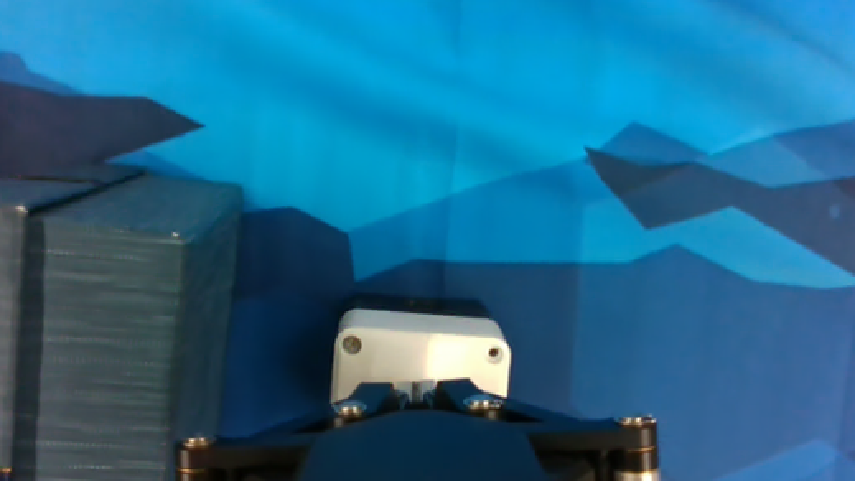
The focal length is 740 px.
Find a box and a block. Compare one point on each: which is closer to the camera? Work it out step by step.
Box: pixel (420, 351), depth ≈ 29.4 cm
Block: pixel (55, 322), depth ≈ 20.8 cm
Comparison: 20.8 < 29.4
Closer to the camera: block
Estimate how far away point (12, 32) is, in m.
0.339
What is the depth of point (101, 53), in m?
0.342
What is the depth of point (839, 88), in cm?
35.8
